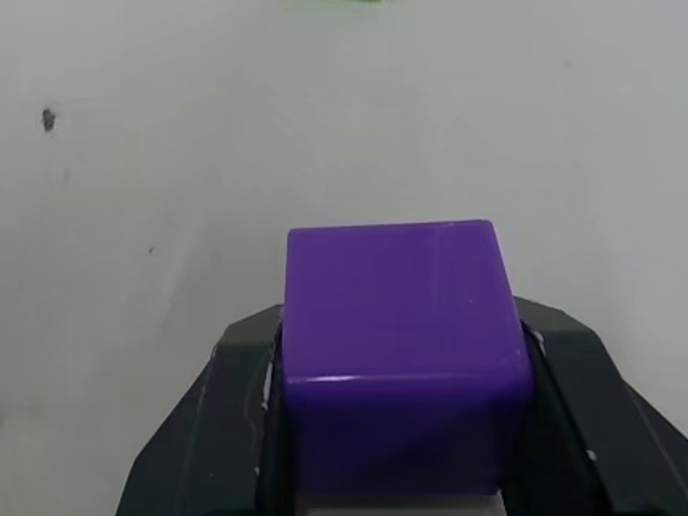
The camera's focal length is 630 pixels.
Prompt: The spot at pixel (x=156, y=362) or the glossy purple cube at (x=401, y=348): which one is nearer the camera?
Options: the glossy purple cube at (x=401, y=348) | the spot at pixel (x=156, y=362)
Response: the glossy purple cube at (x=401, y=348)

Prompt: The spot at pixel (x=417, y=244) or the spot at pixel (x=39, y=294): which one is nearer the camera?
Options: the spot at pixel (x=417, y=244) | the spot at pixel (x=39, y=294)
Response: the spot at pixel (x=417, y=244)

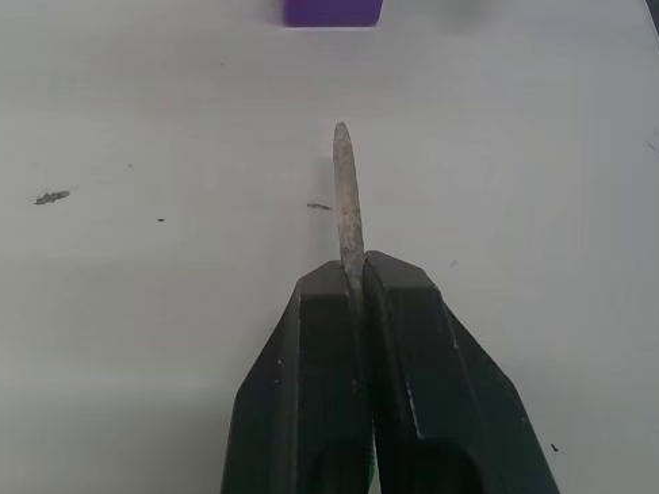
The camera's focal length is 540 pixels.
Prompt: The spot at pixel (x=478, y=276) or the spot at pixel (x=253, y=403): which one is nearer the camera?
Options: the spot at pixel (x=253, y=403) | the spot at pixel (x=478, y=276)
Response: the spot at pixel (x=253, y=403)

Prompt: The spot at pixel (x=360, y=80) or the spot at pixel (x=11, y=286): which one is nearer the camera?
Options: the spot at pixel (x=360, y=80) | the spot at pixel (x=11, y=286)
Response: the spot at pixel (x=11, y=286)

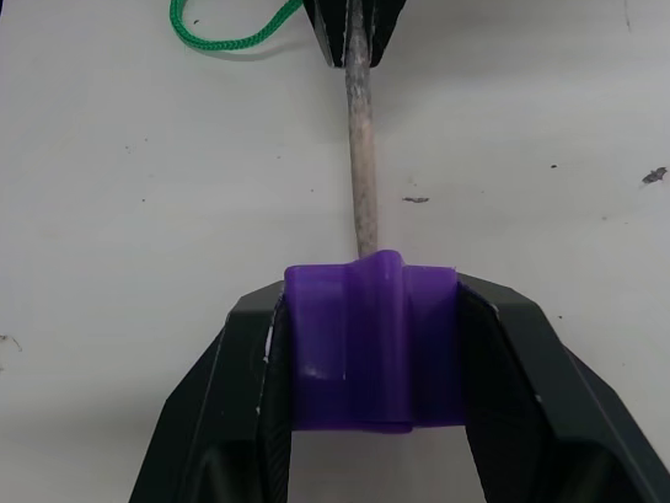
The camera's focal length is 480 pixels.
Prompt: The spot at pixel (x=153, y=144) or the spot at pixel (x=266, y=303): which one is nearer the camera?
Options: the spot at pixel (x=153, y=144) | the spot at pixel (x=266, y=303)
Response: the spot at pixel (x=266, y=303)

Prompt: The spot at pixel (x=101, y=11) or the purple block at (x=374, y=341): which one is nearer the camera?
Options: the spot at pixel (x=101, y=11) | the purple block at (x=374, y=341)
Response: the purple block at (x=374, y=341)

